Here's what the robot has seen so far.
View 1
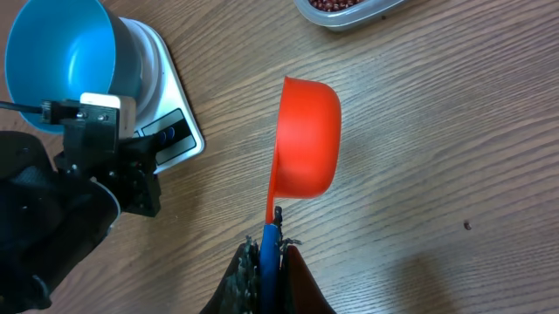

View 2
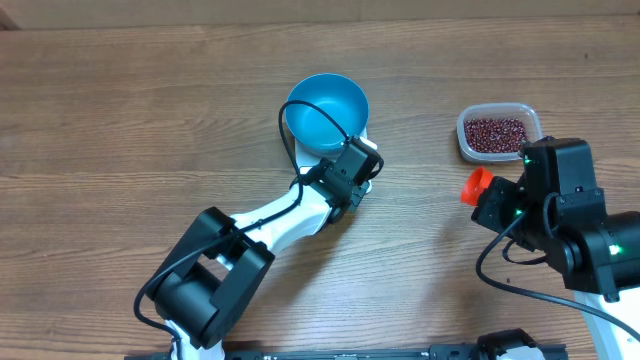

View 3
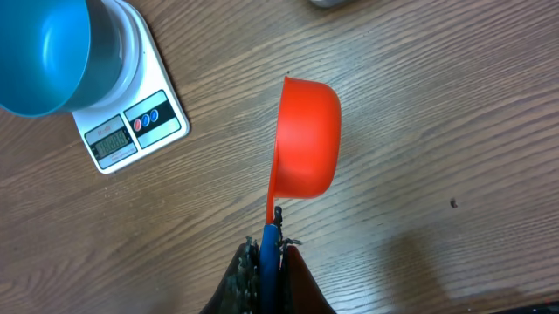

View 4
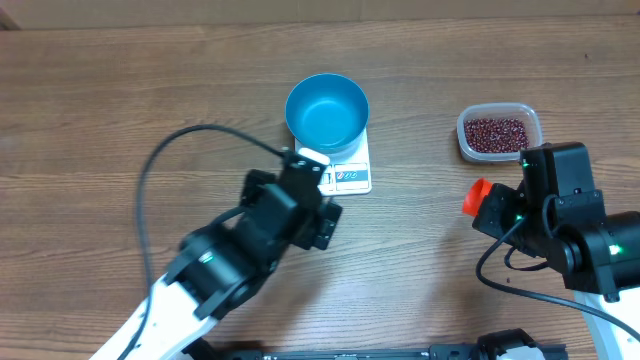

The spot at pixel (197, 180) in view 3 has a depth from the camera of 372mm.
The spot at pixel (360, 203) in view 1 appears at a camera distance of 326mm.
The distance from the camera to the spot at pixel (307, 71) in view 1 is 342mm.
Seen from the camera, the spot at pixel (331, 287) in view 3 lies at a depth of 335mm.
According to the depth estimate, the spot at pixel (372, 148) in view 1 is 322mm from the camera.
